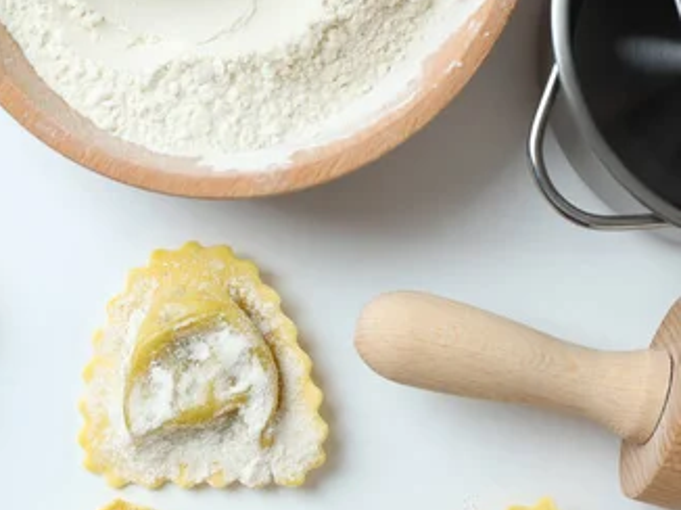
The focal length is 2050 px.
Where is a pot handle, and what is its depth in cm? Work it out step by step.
Location: (554, 191)
Edges: (533, 118), (611, 228)
Span in pixels = √((611 - 533)² + (228 - 118)²) = 135 px
True span ≈ 3.6 cm
Distance = focal length · true span / span in pixels = 2050 · 3.6 / 135 = 54.7 cm
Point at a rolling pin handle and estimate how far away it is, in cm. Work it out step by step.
Location: (510, 362)
Edges: (360, 325), (665, 404)
Span in pixels = √((665 - 360)² + (404 - 325)²) = 315 px
True span ≈ 8.4 cm
Distance = focal length · true span / span in pixels = 2050 · 8.4 / 315 = 54.7 cm
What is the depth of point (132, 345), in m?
0.583
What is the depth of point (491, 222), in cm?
58.3
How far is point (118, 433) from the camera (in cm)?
58.5
